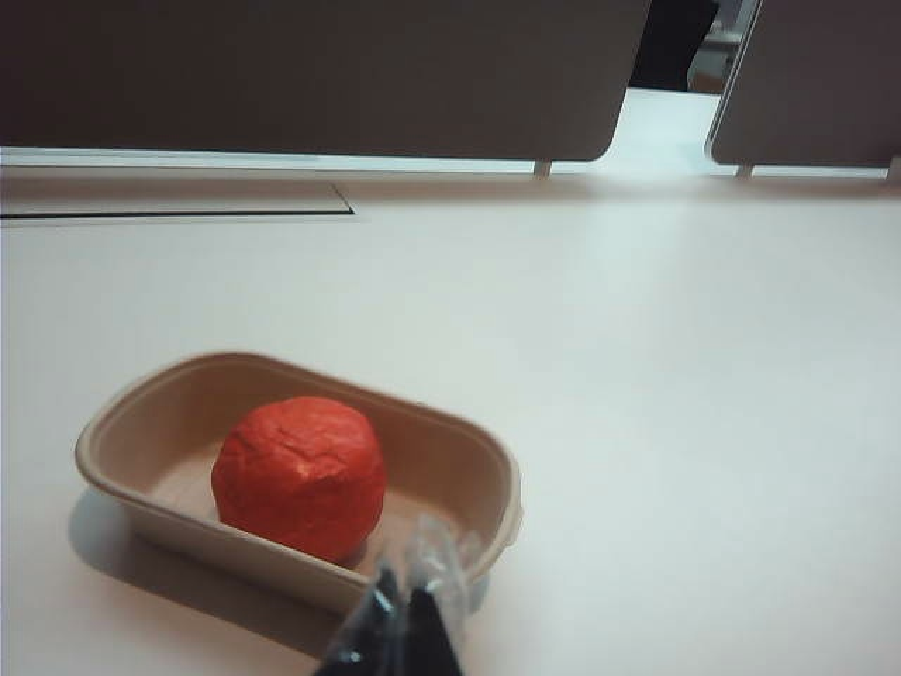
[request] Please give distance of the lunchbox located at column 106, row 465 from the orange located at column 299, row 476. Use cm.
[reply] Estimated: 9.2 cm.
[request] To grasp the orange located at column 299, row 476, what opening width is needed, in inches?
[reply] About 2.8 in across.
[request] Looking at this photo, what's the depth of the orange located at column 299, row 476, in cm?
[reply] About 25.1 cm.
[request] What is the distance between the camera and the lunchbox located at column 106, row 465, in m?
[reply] Roughly 0.276 m.
